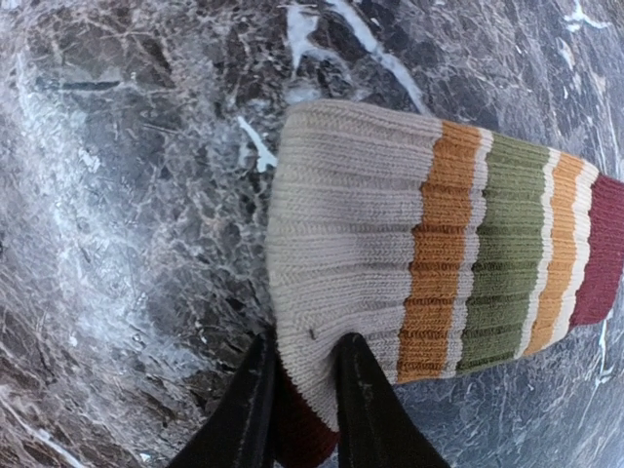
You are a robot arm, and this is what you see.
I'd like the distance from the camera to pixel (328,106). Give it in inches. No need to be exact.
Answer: 3
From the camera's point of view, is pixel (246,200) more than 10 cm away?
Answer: No
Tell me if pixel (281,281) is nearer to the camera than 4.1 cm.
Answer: No
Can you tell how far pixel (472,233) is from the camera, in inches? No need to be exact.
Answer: 4
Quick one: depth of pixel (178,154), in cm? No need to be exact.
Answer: 8
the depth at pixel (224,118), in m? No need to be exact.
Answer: 0.08
